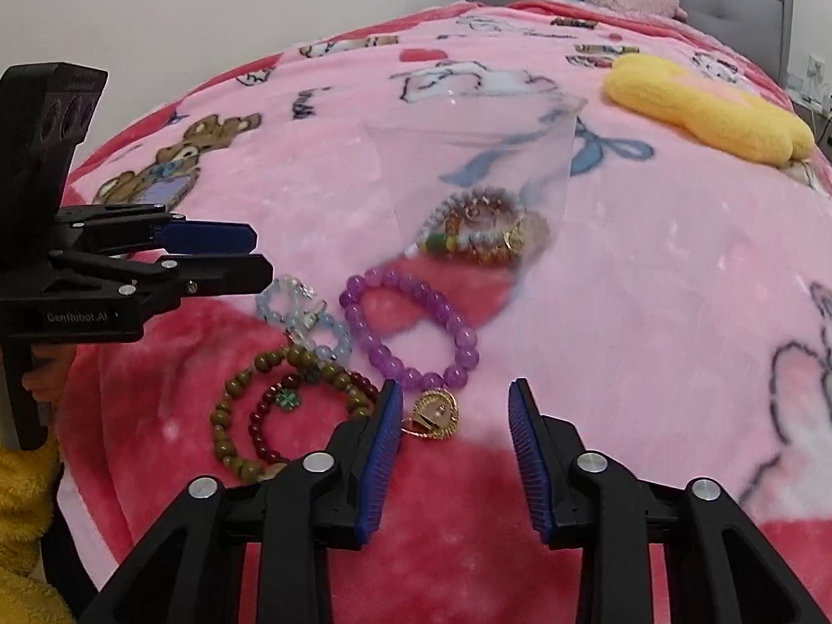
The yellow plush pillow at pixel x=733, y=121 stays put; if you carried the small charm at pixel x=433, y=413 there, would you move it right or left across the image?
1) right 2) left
1
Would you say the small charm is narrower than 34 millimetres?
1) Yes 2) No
1
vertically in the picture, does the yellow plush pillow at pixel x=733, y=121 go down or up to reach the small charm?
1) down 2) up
1
